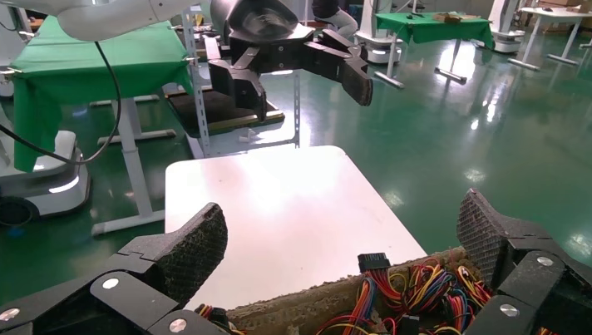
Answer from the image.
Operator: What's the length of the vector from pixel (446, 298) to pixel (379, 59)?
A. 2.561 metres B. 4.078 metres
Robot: B.
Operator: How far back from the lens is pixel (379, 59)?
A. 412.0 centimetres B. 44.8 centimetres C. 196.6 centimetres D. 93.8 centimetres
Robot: A.
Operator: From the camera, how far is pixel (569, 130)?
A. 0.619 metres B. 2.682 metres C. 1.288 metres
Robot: B.
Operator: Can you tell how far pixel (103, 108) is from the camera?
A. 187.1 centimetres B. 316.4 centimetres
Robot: B.
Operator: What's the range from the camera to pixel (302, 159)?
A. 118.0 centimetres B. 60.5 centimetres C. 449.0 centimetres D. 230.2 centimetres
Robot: A.
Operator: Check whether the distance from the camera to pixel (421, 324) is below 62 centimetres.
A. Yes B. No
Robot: A.
